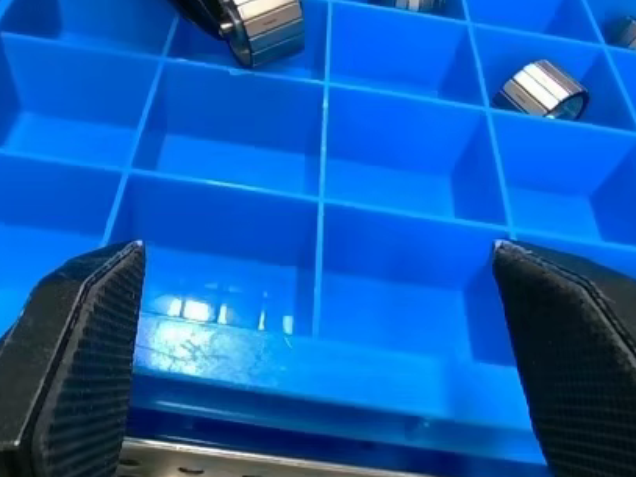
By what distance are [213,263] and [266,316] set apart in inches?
0.88

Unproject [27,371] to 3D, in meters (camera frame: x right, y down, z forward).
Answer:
(-0.031, 0.014, 0.063)

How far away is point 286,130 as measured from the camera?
0.204 meters

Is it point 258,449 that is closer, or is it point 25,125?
point 258,449

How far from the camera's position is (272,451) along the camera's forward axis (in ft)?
0.491

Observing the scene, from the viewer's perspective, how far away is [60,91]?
0.624 ft

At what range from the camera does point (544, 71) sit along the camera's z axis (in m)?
0.216

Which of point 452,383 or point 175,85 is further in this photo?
point 175,85

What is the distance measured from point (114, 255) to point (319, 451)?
8.2 centimetres

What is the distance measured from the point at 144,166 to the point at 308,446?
9.3 centimetres

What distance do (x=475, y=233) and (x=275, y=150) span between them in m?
0.073

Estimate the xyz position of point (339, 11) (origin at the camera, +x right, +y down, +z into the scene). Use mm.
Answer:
(8, -83, 221)

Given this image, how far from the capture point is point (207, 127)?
20.2cm

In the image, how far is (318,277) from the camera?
157 millimetres

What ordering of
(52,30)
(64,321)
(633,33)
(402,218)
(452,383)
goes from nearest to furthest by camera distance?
(64,321) < (452,383) < (402,218) < (52,30) < (633,33)

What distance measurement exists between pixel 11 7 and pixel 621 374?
195 millimetres

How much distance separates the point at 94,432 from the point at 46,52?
14.8cm

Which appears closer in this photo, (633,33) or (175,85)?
(175,85)

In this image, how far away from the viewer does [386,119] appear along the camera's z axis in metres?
0.202

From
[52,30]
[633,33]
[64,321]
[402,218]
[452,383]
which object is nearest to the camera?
[64,321]

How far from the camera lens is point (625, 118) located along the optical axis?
0.716 feet

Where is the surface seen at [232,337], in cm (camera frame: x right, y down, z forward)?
(-1.7, 1.9, 12.0)

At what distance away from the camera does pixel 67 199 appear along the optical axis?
162 millimetres
